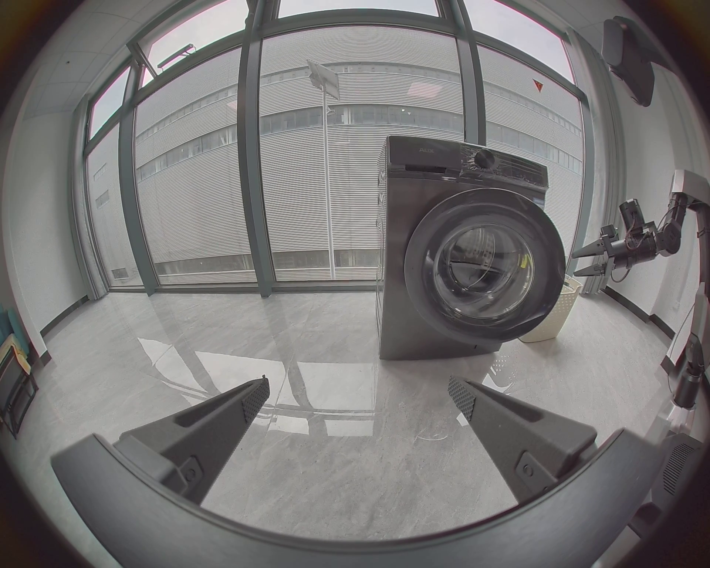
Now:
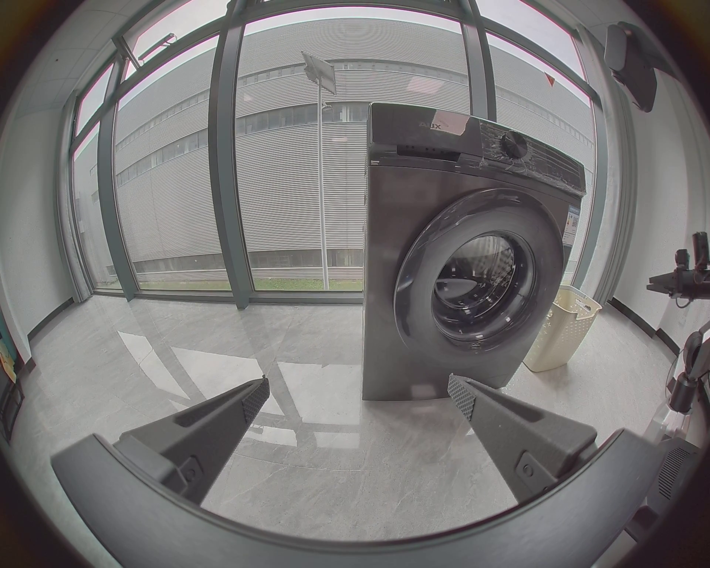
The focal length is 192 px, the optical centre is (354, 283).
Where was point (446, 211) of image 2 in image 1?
[438, 206]
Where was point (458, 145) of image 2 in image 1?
[444, 162]
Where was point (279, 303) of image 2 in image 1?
[298, 291]
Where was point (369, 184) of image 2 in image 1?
[385, 191]
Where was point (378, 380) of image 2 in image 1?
[393, 339]
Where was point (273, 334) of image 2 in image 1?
[297, 315]
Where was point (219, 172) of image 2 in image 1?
[248, 175]
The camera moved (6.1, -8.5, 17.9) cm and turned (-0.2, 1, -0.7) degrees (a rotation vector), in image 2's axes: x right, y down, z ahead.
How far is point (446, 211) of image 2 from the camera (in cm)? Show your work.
Same point in image 1: (438, 206)
Lens distortion: too large to triangulate
Depth: about 34.0 cm
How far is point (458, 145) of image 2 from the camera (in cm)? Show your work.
Same point in image 1: (444, 162)
Lens distortion: too large to triangulate
Depth: about 27.4 cm
